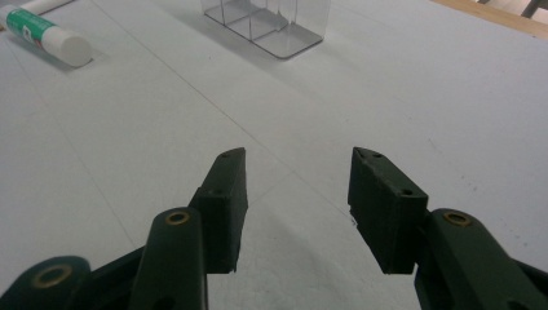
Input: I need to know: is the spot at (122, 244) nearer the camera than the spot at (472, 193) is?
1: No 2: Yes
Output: 2: Yes
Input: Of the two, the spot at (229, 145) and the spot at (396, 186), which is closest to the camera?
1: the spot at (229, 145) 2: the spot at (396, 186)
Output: 2: the spot at (396, 186)
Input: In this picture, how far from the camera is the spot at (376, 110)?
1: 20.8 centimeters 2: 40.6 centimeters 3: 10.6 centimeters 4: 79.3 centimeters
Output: 1: 20.8 centimeters
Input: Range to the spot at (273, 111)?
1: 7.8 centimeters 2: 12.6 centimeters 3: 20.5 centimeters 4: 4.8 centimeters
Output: 3: 20.5 centimeters
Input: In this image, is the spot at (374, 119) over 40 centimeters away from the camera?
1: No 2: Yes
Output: 1: No
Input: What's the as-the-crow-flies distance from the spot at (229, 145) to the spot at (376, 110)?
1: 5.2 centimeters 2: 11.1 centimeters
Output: 2: 11.1 centimeters
